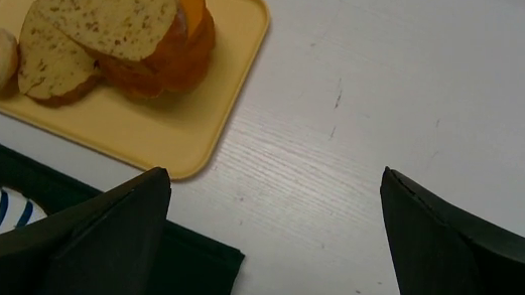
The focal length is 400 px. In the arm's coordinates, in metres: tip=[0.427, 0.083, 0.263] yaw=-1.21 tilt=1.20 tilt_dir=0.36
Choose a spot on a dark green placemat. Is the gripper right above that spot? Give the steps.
Dark green placemat: pixel (195, 268)
Spot straight below the gripper: (284, 227)
Offset right in the image ≈ -0.078 m
Offset up in the image ≈ -0.038 m
Image right, in the arm's axes = (cos(yaw), sin(yaw)) = (cos(-1.21), sin(-1.21)) = (0.353, -0.936)
Image up, in the arm's axes = (-sin(yaw), cos(yaw)) = (0.936, 0.353)
Move = offset right · image right + offset up · image up = -0.078 · (0.353, -0.936) + (-0.038) · (0.936, 0.353) = (-0.063, 0.060) m
Goal = tip + move = (0.427, 0.083) + (-0.063, 0.060) = (0.364, 0.143) m
Distance to move = √((-0.063)² + 0.060²) = 0.087 m
Lined up (within 0.02 m)? 0.087 ≥ 0.02, so no
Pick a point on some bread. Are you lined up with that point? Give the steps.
Bread: pixel (56, 72)
Spot straight below the gripper: (284, 227)
Offset right in the image ≈ -0.232 m
Offset up in the image ≈ 0.148 m
Image right, in the arm's axes = (cos(yaw), sin(yaw)) = (cos(-1.21), sin(-1.21)) = (0.353, -0.936)
Image up, in the arm's axes = (-sin(yaw), cos(yaw)) = (0.936, 0.353)
Move = offset right · image right + offset up · image up = -0.232 · (0.353, -0.936) + 0.148 · (0.936, 0.353) = (0.057, 0.269) m
Goal = tip + move = (0.427, 0.083) + (0.057, 0.269) = (0.484, 0.352) m
Distance to move = √(0.057² + 0.269²) = 0.275 m
Lined up (within 0.02 m)? 0.275 ≥ 0.02, so no
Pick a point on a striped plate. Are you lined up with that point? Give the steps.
Striped plate: pixel (3, 210)
Spot straight below the gripper: (284, 227)
Offset right in the image ≈ -0.267 m
Offset up in the image ≈ 0.012 m
Image right, in the arm's axes = (cos(yaw), sin(yaw)) = (cos(-1.21), sin(-1.21)) = (0.353, -0.936)
Image up, in the arm's axes = (-sin(yaw), cos(yaw)) = (0.936, 0.353)
Move = offset right · image right + offset up · image up = -0.267 · (0.353, -0.936) + 0.012 · (0.936, 0.353) = (-0.083, 0.254) m
Goal = tip + move = (0.427, 0.083) + (-0.083, 0.254) = (0.344, 0.337) m
Distance to move = √((-0.083)² + 0.254²) = 0.267 m
Lined up (within 0.02 m)? 0.267 ≥ 0.02, so no
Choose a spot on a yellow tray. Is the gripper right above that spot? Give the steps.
Yellow tray: pixel (171, 132)
Spot straight below the gripper: (284, 227)
Offset right in the image ≈ -0.116 m
Offset up in the image ≈ 0.094 m
Image right, in the arm's axes = (cos(yaw), sin(yaw)) = (cos(-1.21), sin(-1.21)) = (0.353, -0.936)
Image up, in the arm's axes = (-sin(yaw), cos(yaw)) = (0.936, 0.353)
Move = offset right · image right + offset up · image up = -0.116 · (0.353, -0.936) + 0.094 · (0.936, 0.353) = (0.047, 0.142) m
Goal = tip + move = (0.427, 0.083) + (0.047, 0.142) = (0.474, 0.225) m
Distance to move = √(0.047² + 0.142²) = 0.150 m
Lined up (within 0.02 m)? 0.150 ≥ 0.02, so no
